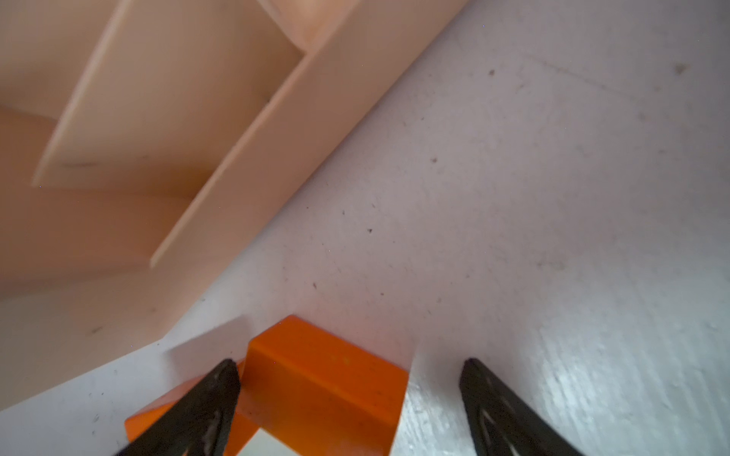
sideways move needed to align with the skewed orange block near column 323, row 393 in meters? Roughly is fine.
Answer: 0.01m left
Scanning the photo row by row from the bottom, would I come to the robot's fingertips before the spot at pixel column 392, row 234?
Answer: yes
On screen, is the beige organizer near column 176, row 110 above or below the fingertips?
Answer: above
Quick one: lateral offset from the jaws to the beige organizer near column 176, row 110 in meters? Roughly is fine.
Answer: 0.06m left
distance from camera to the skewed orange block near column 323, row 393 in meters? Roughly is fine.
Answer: 0.09m
